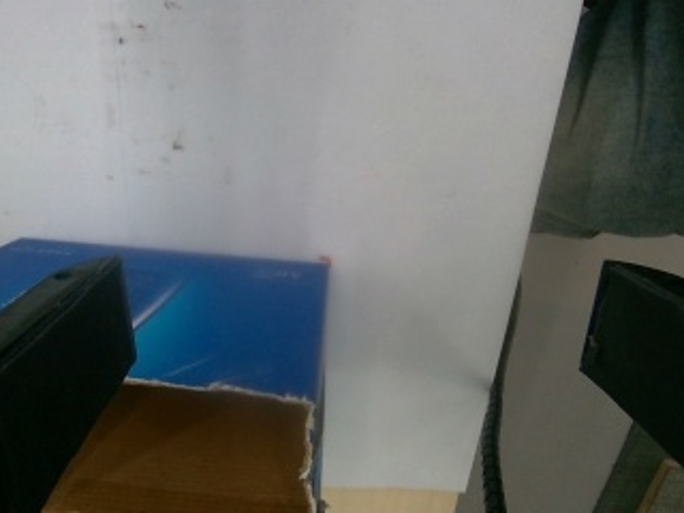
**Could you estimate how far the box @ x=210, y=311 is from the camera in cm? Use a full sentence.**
From the lens, the box @ x=210, y=311 is about 26.8cm away.

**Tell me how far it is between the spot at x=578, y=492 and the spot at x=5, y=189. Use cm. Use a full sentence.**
The distance separating the spot at x=578, y=492 and the spot at x=5, y=189 is roughly 143.2cm.

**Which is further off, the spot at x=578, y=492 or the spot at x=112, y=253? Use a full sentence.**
Of the spot at x=578, y=492 and the spot at x=112, y=253, the more distant from the viewpoint is the spot at x=578, y=492.

